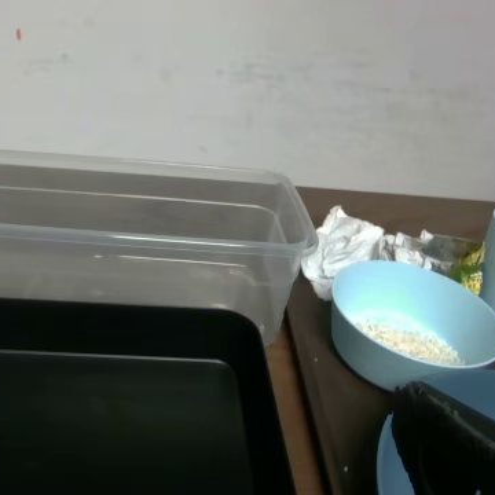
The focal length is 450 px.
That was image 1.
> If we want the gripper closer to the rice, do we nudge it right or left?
Right
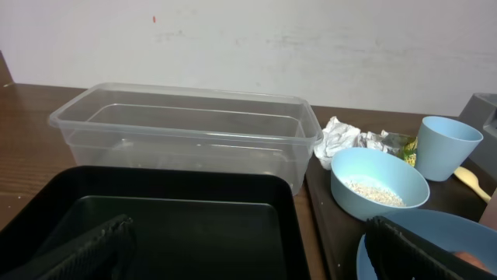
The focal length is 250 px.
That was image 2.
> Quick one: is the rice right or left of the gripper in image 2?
Right
